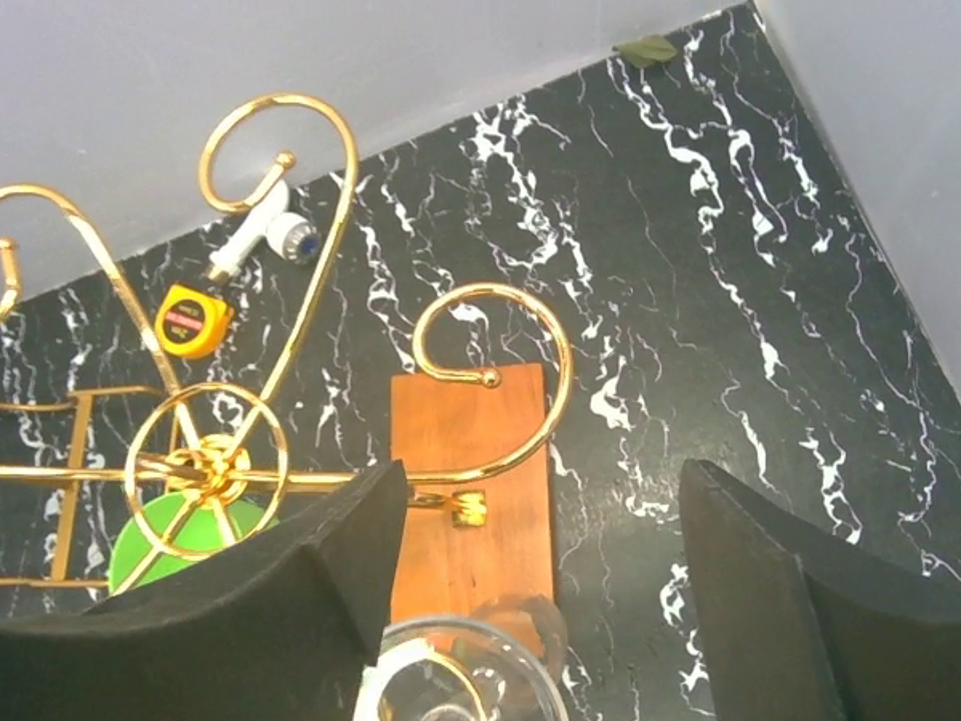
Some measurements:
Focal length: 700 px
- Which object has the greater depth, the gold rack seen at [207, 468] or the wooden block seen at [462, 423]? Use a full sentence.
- Of the pair the gold rack seen at [207, 468] and the wooden block seen at [462, 423], the one farther out is the wooden block.
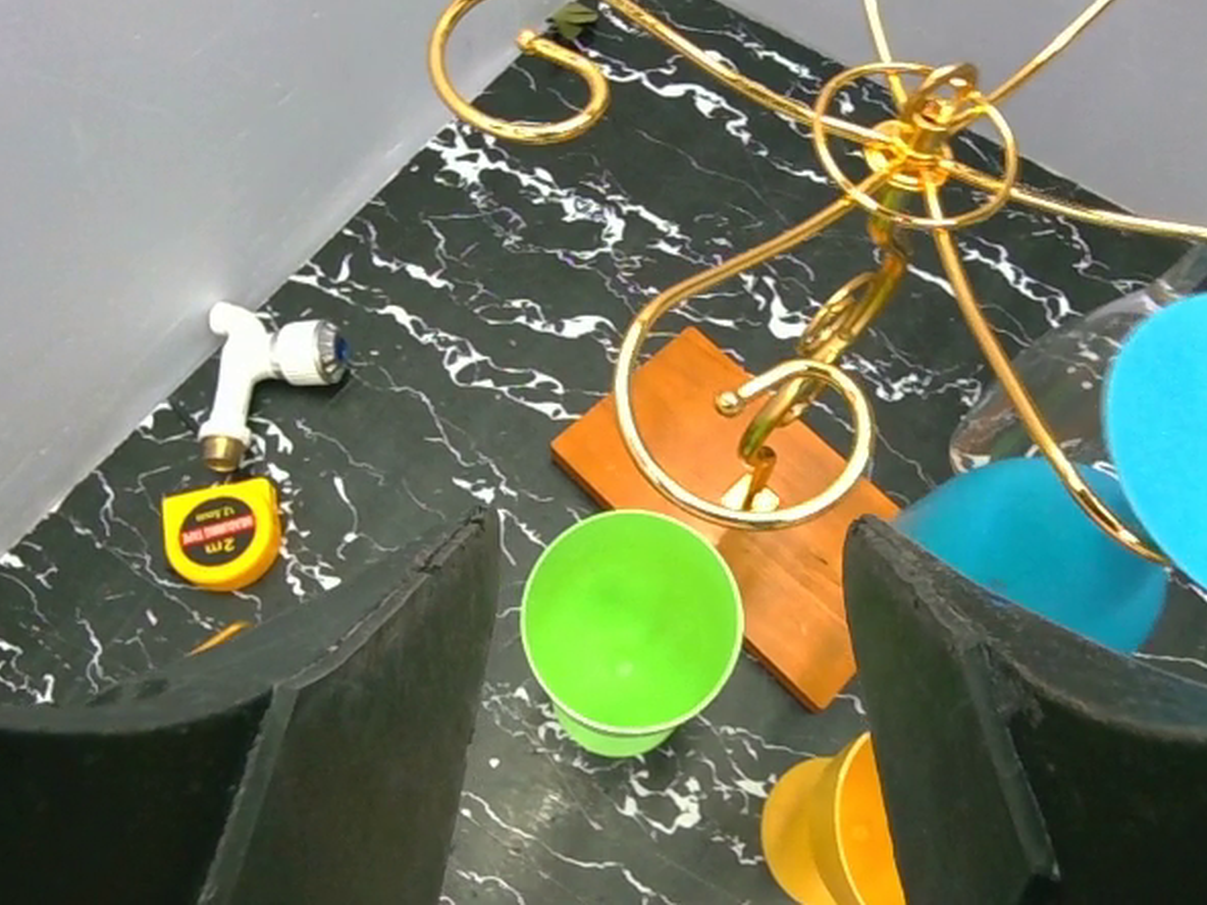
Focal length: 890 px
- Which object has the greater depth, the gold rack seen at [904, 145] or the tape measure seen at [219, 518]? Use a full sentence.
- Of the pair the gold rack seen at [904, 145] and the tape measure seen at [219, 518], the one farther out is the tape measure.
